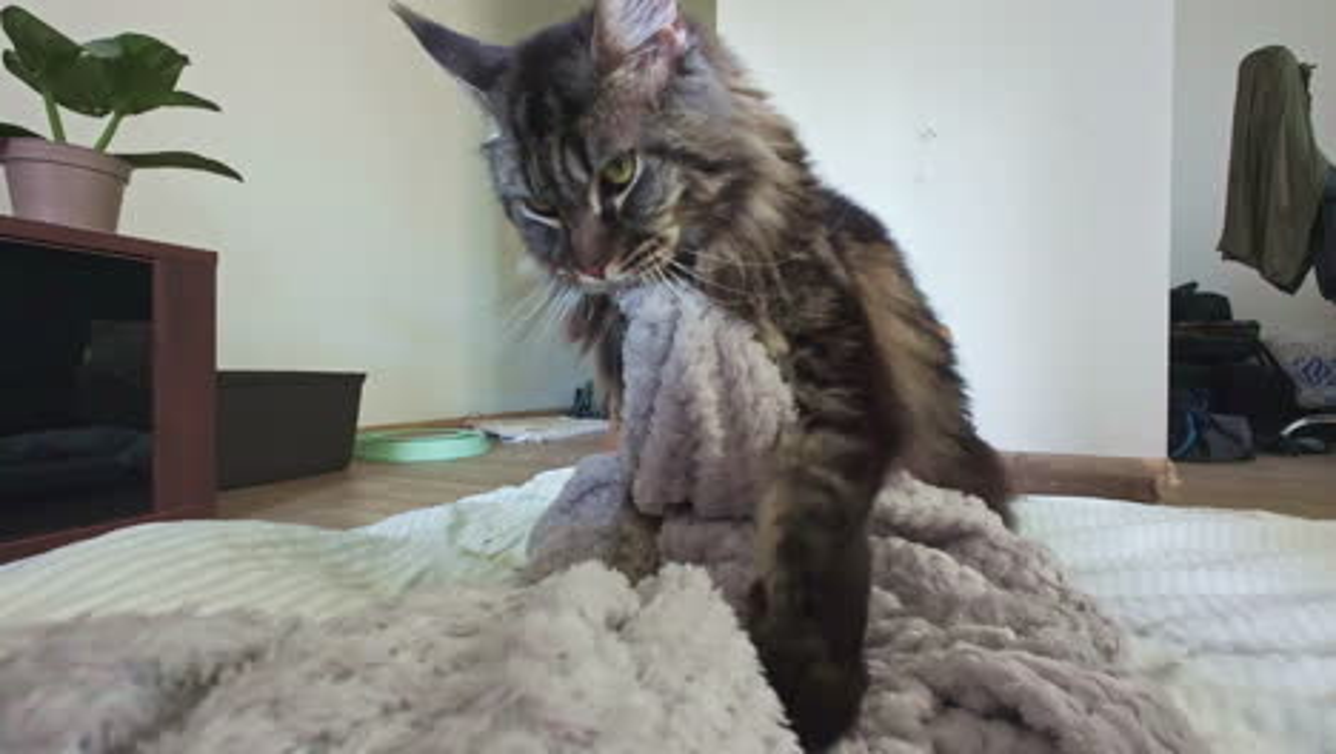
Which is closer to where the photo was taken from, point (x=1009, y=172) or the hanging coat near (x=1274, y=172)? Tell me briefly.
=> That would be point (x=1009, y=172).
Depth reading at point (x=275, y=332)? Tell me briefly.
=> Point (x=275, y=332) sits about 2.43 meters away.
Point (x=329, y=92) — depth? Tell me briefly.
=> The camera is 2.55 meters from point (x=329, y=92).
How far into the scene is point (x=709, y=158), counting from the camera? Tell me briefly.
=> It's 0.96 meters away.
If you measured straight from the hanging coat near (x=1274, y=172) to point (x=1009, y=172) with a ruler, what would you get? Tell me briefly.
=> I'd say 1.01 meters.
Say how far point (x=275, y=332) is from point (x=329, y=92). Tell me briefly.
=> About 0.70 meters apart.
